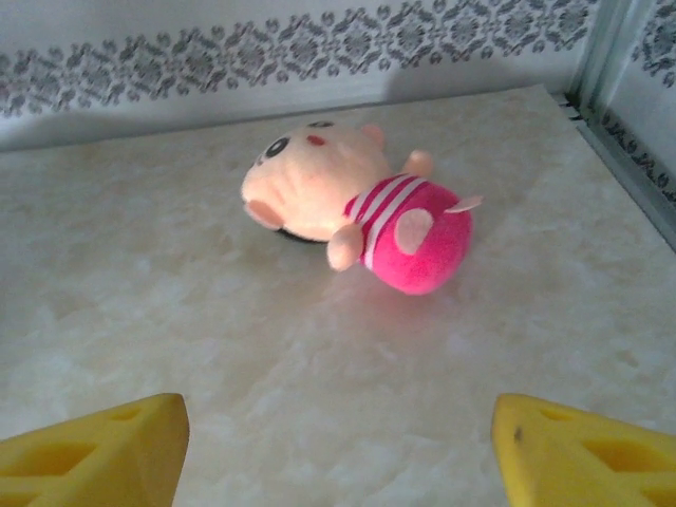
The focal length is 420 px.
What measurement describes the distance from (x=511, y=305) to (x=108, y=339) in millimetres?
311

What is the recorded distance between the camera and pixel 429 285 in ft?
0.96

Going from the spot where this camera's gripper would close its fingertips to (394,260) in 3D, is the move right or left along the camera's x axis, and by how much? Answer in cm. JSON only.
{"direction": "right", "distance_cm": 3.7}

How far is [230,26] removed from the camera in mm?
440

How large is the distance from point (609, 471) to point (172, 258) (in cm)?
36.4

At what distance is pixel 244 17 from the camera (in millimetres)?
434

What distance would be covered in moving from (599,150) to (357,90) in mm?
279

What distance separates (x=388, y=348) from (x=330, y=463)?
0.09m

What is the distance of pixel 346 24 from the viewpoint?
0.45 metres

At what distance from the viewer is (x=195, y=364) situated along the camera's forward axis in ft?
0.99

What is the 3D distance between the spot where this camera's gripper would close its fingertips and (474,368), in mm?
213

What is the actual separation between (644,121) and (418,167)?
0.986 feet

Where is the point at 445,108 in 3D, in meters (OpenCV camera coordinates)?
(0.126, -0.176, 0.487)

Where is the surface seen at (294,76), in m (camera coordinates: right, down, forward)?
(-0.052, -0.212, 0.485)

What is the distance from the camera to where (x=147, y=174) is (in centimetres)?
45.5

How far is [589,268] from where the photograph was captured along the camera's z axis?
0.33m

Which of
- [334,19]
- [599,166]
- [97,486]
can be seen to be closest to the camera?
[97,486]

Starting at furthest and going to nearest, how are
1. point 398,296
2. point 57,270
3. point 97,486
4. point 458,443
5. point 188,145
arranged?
1. point 188,145
2. point 57,270
3. point 398,296
4. point 458,443
5. point 97,486

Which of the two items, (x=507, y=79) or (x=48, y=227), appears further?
(x=507, y=79)

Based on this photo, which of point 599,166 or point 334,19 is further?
point 334,19

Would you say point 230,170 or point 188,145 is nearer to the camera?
point 230,170

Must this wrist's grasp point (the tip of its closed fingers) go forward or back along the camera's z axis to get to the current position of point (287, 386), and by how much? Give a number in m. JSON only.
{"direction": "forward", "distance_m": 0.192}

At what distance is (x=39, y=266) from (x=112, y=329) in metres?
0.12

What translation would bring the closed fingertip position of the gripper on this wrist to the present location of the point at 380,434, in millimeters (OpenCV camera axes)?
(26, 75, 166)

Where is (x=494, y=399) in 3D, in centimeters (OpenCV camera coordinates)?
(10.1, 9.1, 26.7)

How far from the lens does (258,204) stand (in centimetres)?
30.9

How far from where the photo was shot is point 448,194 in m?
0.30
